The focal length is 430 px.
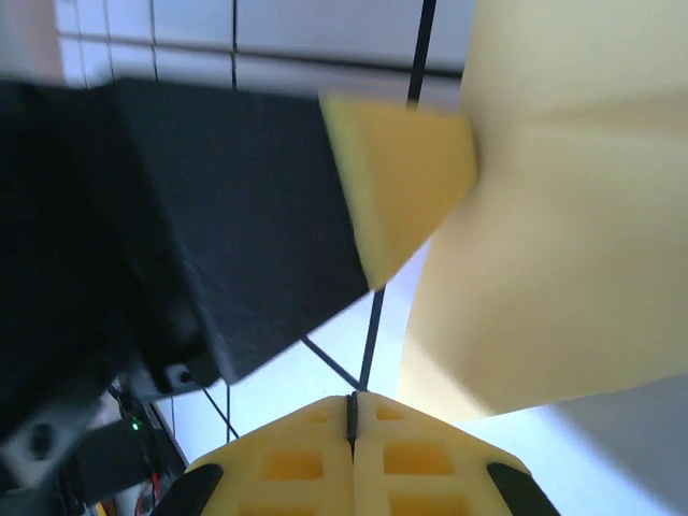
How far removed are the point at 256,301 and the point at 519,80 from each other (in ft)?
0.23

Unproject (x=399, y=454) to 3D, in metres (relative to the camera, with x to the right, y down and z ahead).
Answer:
(0.009, 0.032, 0.071)

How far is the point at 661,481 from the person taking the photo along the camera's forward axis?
0.259 ft

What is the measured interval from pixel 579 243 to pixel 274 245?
0.06 metres

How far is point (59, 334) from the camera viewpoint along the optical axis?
0.07 metres

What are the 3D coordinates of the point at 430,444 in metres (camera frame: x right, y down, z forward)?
(0.014, 0.030, 0.070)

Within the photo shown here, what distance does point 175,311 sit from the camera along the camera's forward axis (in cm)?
8.3

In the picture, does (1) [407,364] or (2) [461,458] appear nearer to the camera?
(2) [461,458]

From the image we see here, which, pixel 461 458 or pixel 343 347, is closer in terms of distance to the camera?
pixel 461 458

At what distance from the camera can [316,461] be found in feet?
0.23

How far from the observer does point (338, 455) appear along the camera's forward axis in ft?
0.22

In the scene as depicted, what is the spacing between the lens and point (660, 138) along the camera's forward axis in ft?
0.23

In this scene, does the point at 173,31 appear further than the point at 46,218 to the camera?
Yes

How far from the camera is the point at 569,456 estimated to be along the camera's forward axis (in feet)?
0.30

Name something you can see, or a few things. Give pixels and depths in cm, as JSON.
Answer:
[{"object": "paper", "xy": [559, 237], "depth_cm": 8.6}]

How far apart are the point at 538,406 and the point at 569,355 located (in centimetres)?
1.6

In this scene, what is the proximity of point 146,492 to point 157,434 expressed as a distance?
59 millimetres

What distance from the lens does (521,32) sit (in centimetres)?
8.4
